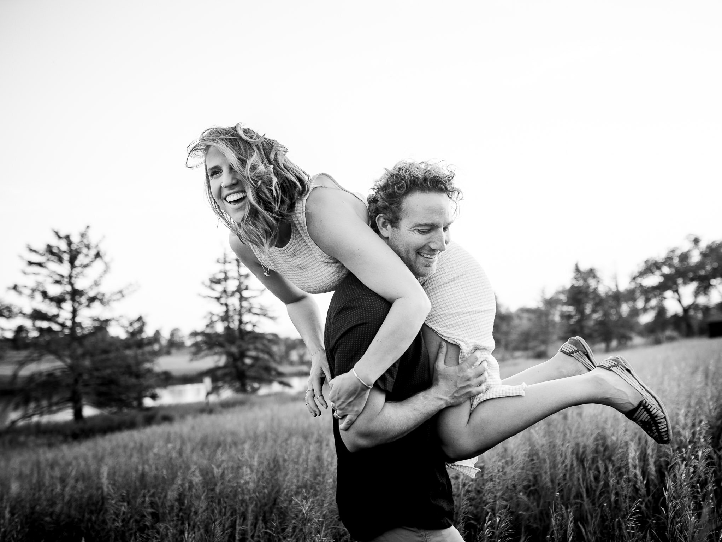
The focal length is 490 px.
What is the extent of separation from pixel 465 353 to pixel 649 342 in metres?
71.1

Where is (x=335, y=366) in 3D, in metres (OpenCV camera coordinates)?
(-0.11, 0.41, 2.10)

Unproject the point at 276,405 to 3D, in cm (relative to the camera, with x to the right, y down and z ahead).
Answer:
(-333, 531, 1929)

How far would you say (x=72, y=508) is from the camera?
4512 mm

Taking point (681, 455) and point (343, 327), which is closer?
point (343, 327)

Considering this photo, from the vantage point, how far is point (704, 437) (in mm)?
3864

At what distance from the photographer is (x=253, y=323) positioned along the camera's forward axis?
31.6 metres

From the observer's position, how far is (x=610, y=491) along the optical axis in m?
3.29

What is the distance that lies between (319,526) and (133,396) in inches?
1108

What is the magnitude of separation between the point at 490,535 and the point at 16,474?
988 centimetres

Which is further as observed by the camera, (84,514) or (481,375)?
(84,514)

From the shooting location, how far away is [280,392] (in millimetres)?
31034

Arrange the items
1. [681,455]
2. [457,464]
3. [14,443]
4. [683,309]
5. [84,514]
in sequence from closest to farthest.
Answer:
[457,464]
[681,455]
[84,514]
[14,443]
[683,309]

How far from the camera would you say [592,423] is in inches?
194

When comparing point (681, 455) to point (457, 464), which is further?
point (681, 455)

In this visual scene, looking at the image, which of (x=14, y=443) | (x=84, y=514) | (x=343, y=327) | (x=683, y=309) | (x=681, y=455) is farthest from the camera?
(x=683, y=309)

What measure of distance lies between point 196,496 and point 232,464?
1.02m

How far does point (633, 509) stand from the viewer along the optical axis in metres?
2.48

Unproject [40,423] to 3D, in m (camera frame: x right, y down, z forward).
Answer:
(-18.60, 8.83, 28.91)

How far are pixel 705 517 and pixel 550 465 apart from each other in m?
1.27

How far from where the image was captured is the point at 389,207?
2352mm

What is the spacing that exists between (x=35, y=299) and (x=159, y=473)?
28540 millimetres

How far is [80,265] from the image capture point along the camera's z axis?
28.8 meters
